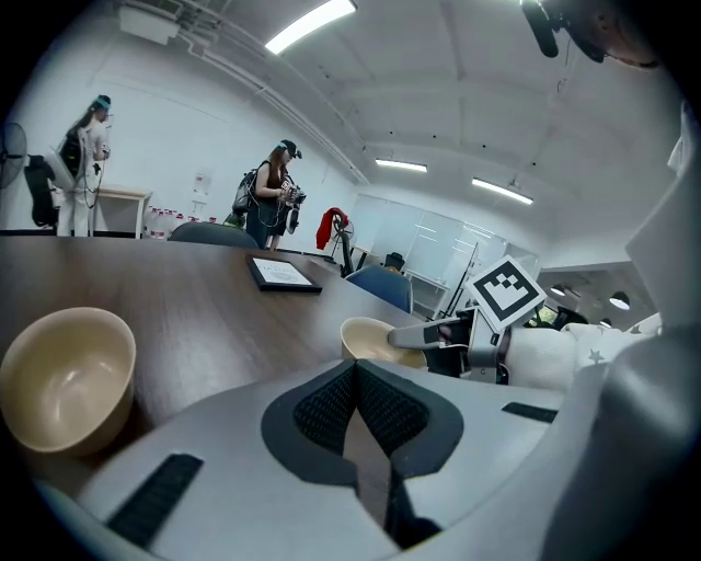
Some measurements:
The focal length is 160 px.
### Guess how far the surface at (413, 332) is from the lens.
I'd estimate 20 centimeters.

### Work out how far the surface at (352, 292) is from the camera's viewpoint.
The camera is 51 centimeters from the surface at (352, 292).

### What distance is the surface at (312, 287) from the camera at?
That's 39 centimeters.

